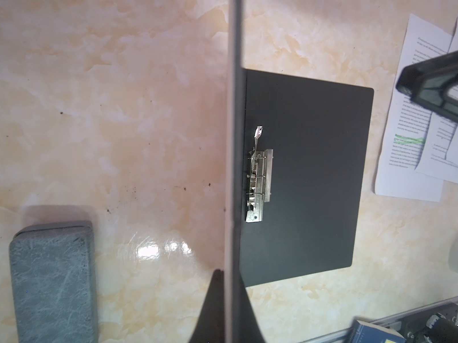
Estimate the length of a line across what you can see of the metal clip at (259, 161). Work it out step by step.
Actual span ≈ 13.1 cm
Edges: (256, 221), (261, 126)
Span in the image = √((261 − 256)² + (221 − 126)²) = 95 px
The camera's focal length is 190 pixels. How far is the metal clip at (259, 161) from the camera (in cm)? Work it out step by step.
Depth = focal length × actual span ÷ span in the image = 190 × 13.1 ÷ 95 = 26.2 cm
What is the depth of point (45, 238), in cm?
19.2
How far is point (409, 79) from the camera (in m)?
0.14
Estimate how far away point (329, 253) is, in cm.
35.0
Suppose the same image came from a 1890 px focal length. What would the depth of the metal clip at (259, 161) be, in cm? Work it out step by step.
Depth = focal length × actual span ÷ span in the image = 1890 × 13.1 ÷ 95 = 260.6 cm
